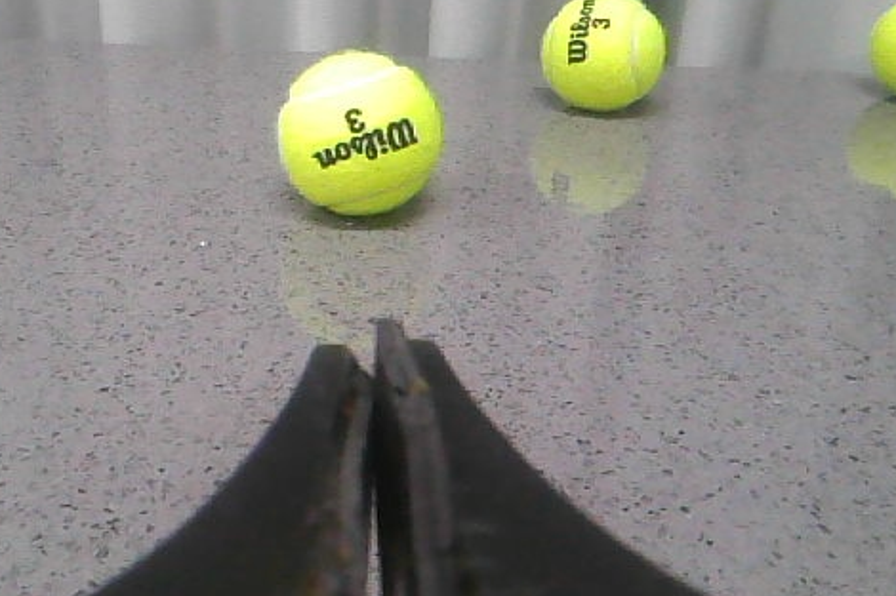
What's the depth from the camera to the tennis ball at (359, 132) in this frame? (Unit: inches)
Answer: Approximately 13.3 inches.
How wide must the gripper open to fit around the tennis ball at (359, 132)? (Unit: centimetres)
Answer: Just about 6.2 centimetres.
